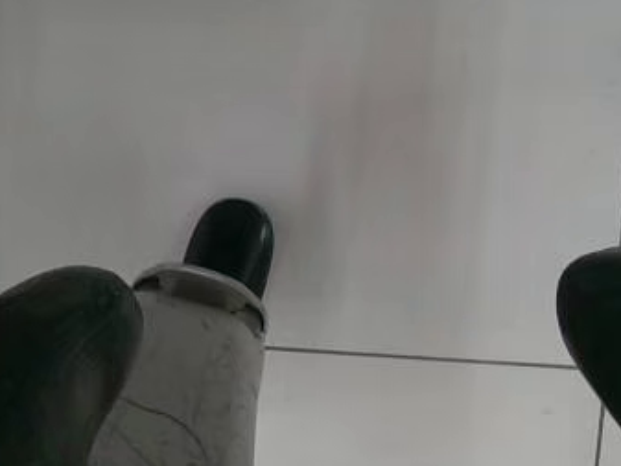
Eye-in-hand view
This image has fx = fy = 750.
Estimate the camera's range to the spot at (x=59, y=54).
around 57.5 cm
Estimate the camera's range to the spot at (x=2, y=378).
around 7.0 cm
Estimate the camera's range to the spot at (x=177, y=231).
around 59.3 cm
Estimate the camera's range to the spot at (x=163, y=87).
around 58.2 cm
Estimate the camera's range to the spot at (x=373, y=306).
around 60.5 cm
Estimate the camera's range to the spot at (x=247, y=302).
around 36.2 cm
